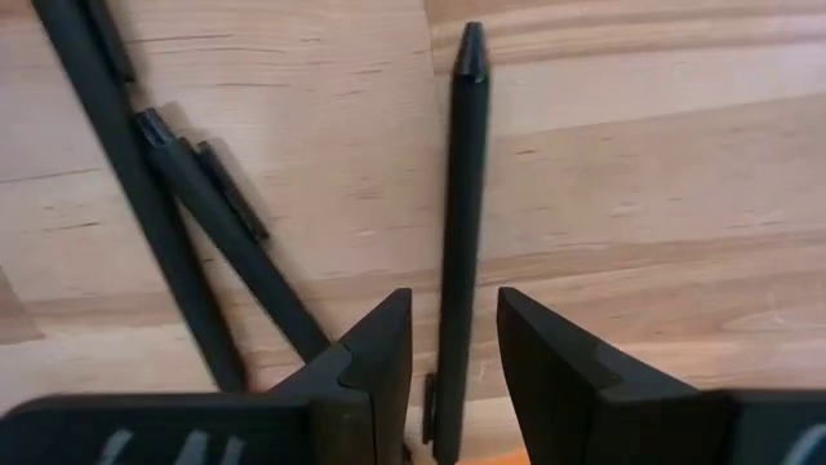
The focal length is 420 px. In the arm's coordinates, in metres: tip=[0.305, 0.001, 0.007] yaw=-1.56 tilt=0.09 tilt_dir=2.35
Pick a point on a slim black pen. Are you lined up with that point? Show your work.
Slim black pen: at (460, 194)
Where the gripper would land: (460, 277)
Gap right in the image ≈ -0.001 m
Gap up in the image ≈ 0.025 m
Image right, in the arm's axes = (cos(yaw), sin(yaw)) = (cos(-1.56), sin(-1.56)) = (0.011, -1.000)
Image up, in the arm's axes = (-sin(yaw), cos(yaw)) = (1.000, 0.011)
Move = gap right × image right + gap up × image up = -0.001 × (0.011, -1.000) + 0.025 × (1.000, 0.011) = (0.025, 0.001) m
Goal = tip + move = (0.305, 0.001) + (0.025, 0.001) = (0.330, 0.002) m
Length of the move = √(0.025² + 0.001²) = 0.025 m
Lined up (within 0.02 m)? 0.025 ≥ 0.02, so no
